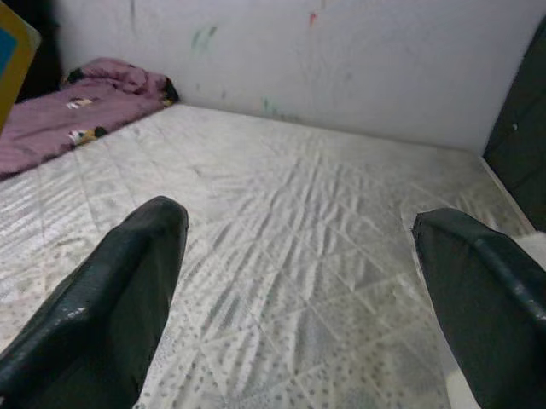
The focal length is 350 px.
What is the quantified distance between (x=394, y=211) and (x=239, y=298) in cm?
49.7

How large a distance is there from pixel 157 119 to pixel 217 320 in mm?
990

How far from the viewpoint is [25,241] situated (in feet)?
2.25

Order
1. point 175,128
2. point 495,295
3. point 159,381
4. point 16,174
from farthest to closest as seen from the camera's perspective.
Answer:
point 175,128 > point 16,174 > point 159,381 > point 495,295

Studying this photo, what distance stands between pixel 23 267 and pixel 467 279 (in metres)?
0.75

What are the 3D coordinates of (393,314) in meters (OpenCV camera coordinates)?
(0.211, 0.203, 0.607)

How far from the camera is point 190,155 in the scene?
1.08m

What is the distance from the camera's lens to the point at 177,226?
9.2cm

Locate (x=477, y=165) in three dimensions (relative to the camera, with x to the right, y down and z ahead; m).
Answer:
(0.698, -0.115, 1.184)

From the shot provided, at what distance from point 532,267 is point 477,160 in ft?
4.40

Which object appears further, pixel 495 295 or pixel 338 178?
pixel 338 178

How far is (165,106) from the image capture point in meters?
1.44

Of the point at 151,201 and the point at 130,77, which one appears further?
the point at 130,77

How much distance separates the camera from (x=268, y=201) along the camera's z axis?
883mm

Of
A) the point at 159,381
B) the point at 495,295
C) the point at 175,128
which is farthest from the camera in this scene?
the point at 175,128

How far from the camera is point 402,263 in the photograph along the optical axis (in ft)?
2.38

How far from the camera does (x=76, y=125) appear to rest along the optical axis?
1.15 metres

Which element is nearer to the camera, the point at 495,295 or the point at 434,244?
the point at 495,295

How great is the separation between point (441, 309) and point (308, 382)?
45.7 centimetres

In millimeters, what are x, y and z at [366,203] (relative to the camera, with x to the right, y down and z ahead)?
(247, 10, 920)

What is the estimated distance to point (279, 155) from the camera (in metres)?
1.14

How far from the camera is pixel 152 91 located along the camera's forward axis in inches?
55.60

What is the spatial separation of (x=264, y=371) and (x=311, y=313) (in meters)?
0.14
